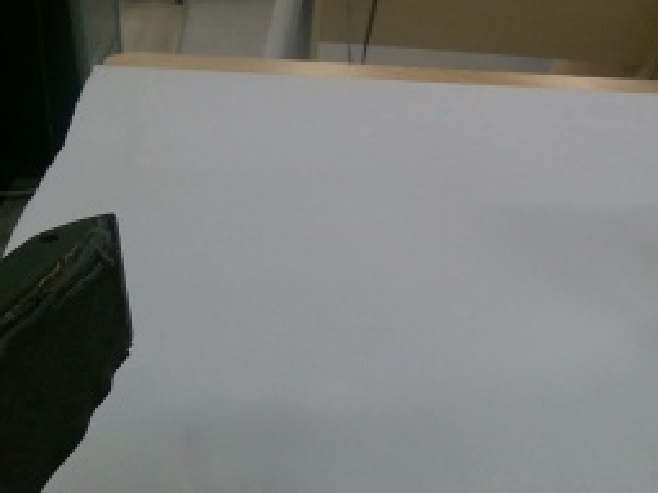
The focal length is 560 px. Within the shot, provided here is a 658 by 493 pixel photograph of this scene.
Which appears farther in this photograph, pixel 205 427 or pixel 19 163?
pixel 19 163

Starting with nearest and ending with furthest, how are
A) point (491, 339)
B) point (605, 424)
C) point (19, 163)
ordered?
point (605, 424)
point (491, 339)
point (19, 163)

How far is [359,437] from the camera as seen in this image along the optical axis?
0.178m

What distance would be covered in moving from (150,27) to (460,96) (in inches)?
105.51

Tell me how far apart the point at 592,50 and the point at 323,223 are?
5.917ft

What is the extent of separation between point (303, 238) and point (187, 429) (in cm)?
10.5

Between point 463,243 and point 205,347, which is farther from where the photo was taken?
point 463,243

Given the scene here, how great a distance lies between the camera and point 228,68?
18.08 inches

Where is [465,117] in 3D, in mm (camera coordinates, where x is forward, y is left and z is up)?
(386, -96, 90)

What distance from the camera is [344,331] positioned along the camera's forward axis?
0.698 ft

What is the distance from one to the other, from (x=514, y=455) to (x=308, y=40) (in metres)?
1.673

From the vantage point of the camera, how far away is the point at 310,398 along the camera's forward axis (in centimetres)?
18.8

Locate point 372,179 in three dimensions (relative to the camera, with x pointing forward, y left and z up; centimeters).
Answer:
(30.5, -2.4, 3.7)

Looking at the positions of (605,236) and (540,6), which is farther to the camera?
(540,6)

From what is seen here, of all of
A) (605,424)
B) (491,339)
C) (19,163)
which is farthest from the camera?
(19,163)

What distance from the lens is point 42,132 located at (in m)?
1.331

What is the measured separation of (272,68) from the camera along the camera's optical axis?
47.2 cm

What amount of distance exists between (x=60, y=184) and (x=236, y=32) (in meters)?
2.735

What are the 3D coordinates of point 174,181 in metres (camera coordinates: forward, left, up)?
(0.281, 0.077, 0.032)

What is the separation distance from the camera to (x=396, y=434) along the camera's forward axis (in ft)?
0.589

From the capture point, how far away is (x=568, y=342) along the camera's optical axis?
0.722 feet

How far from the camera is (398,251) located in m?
0.255

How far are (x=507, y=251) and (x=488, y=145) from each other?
11.4 centimetres
